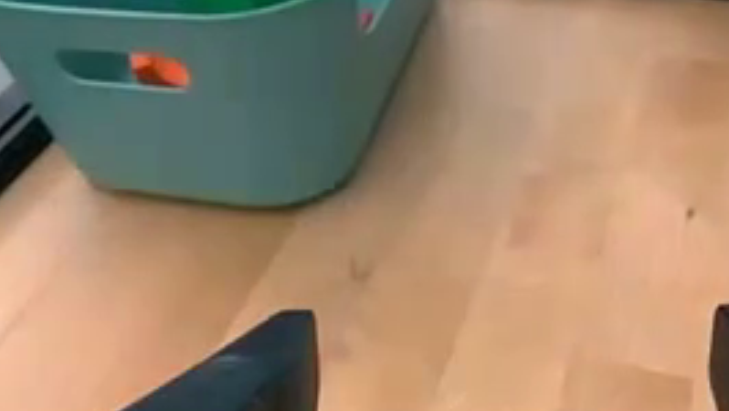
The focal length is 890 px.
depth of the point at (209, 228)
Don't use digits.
forty-three centimetres

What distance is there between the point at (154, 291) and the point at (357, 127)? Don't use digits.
twelve centimetres

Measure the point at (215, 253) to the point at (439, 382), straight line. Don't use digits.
thirteen centimetres

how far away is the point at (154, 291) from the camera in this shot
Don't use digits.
forty centimetres

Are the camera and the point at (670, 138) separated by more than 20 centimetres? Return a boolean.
true

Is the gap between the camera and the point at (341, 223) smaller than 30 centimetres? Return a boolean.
false

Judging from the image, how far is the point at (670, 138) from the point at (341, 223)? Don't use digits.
seventeen centimetres

